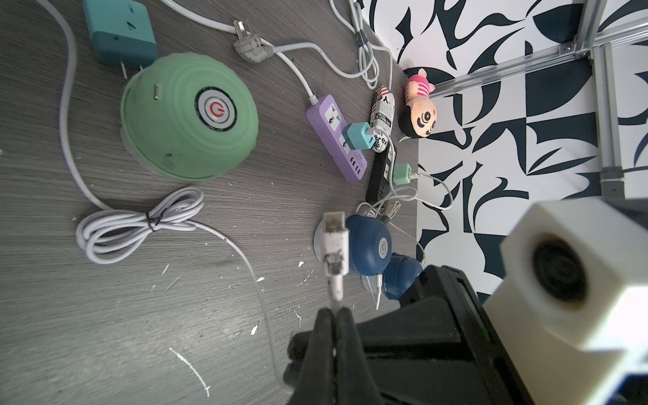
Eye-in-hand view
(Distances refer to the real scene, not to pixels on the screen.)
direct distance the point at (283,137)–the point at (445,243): 67.1cm
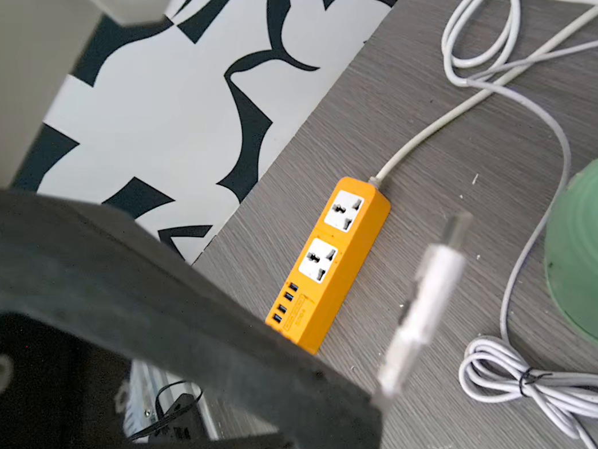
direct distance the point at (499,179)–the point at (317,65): 32.2cm
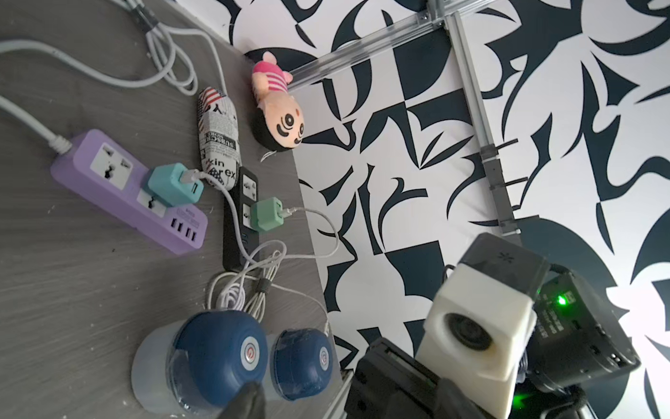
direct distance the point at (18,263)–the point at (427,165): 72.3cm
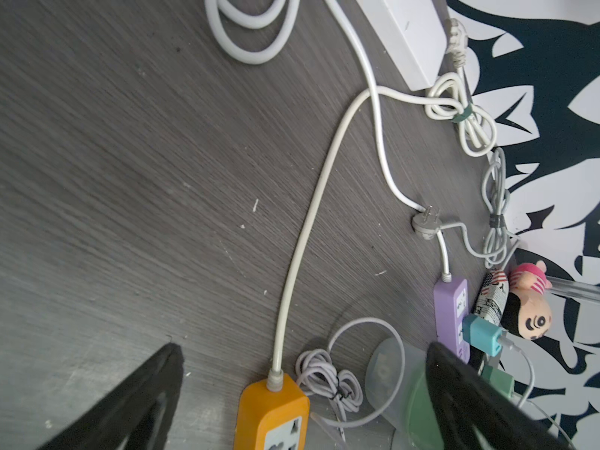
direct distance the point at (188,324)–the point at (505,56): 53.4cm
